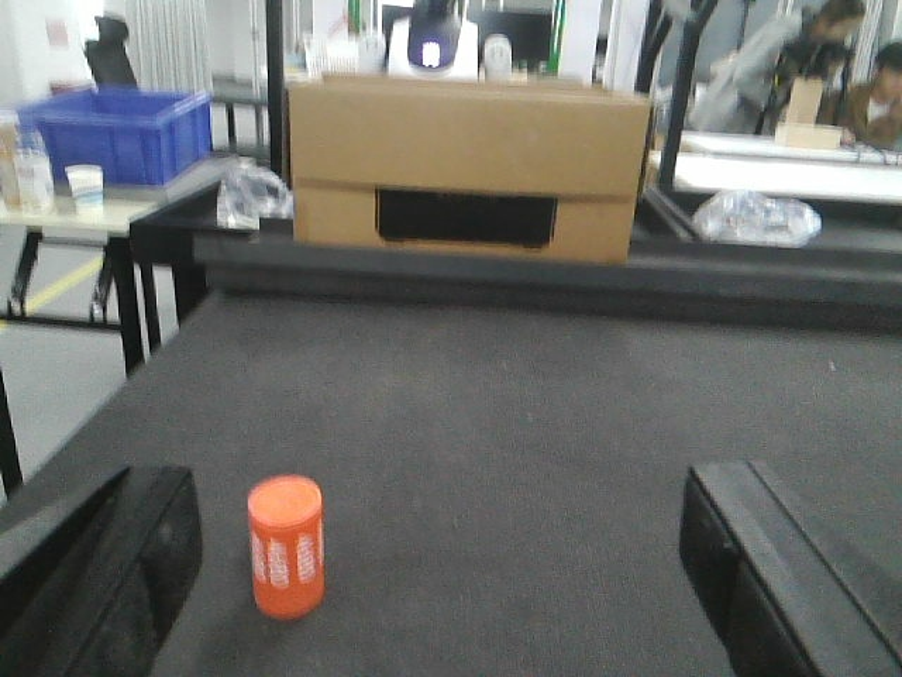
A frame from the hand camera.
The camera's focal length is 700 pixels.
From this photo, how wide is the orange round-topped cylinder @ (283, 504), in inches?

roughly 1.8 in

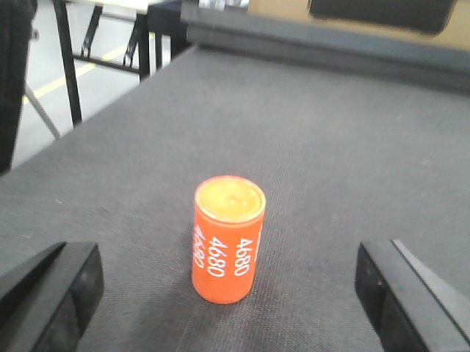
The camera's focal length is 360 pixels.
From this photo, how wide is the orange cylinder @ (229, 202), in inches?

roughly 1.7 in

